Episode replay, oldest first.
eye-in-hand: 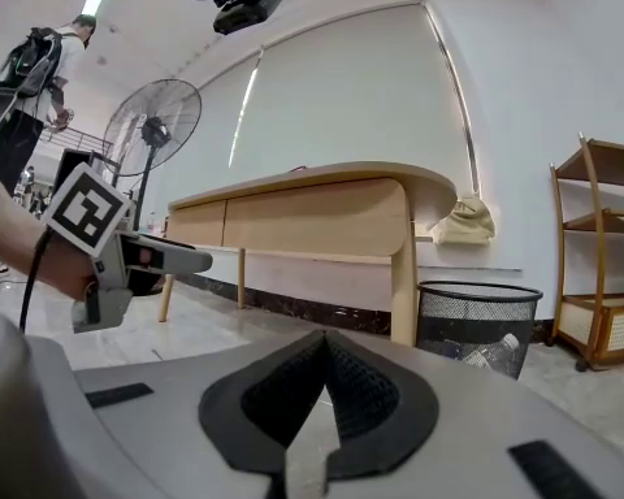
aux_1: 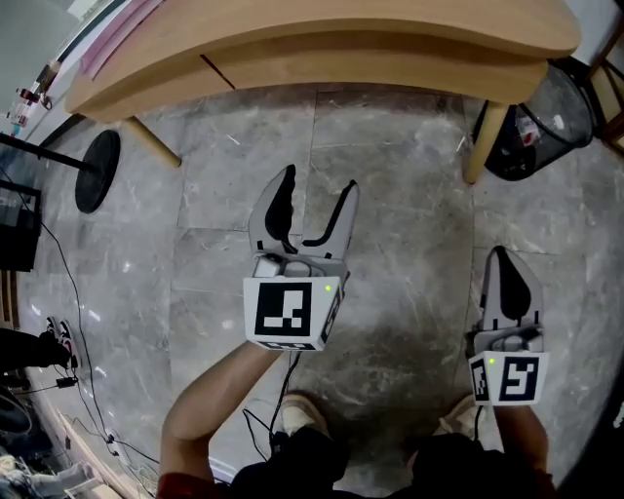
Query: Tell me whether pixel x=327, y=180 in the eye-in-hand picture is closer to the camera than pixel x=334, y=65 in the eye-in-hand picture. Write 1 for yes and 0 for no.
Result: 1
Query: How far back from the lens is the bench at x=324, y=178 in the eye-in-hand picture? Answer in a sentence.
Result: By my estimate, the bench at x=324, y=178 in the eye-in-hand picture is 29.3 centimetres from the camera.
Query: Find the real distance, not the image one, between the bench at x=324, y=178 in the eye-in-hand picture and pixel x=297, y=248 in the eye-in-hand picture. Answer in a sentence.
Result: Measured in 3D, the distance from the bench at x=324, y=178 in the eye-in-hand picture to pixel x=297, y=248 in the eye-in-hand picture is 12.4 centimetres.
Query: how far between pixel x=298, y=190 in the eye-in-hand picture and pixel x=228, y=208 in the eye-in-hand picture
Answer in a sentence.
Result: The distance separating pixel x=298, y=190 in the eye-in-hand picture and pixel x=228, y=208 in the eye-in-hand picture is roughly 20.5 centimetres.
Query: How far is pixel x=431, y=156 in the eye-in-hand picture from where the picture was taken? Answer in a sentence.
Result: Pixel x=431, y=156 in the eye-in-hand picture is at a depth of 86.2 centimetres.
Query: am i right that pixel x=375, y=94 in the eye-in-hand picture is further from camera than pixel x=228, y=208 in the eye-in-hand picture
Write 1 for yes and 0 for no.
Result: 1
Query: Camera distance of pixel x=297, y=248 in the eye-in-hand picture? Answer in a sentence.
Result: The camera sees pixel x=297, y=248 in the eye-in-hand picture at a depth of 33.7 centimetres.
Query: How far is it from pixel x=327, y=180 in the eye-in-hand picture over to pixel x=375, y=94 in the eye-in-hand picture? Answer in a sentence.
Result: Taking depth into account, pixel x=327, y=180 in the eye-in-hand picture and pixel x=375, y=94 in the eye-in-hand picture are 120.4 centimetres apart.
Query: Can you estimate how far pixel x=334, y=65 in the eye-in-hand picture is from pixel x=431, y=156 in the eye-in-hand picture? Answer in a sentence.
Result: A string stretched from pixel x=431, y=156 in the eye-in-hand picture to pixel x=334, y=65 in the eye-in-hand picture would measure 110.7 centimetres.
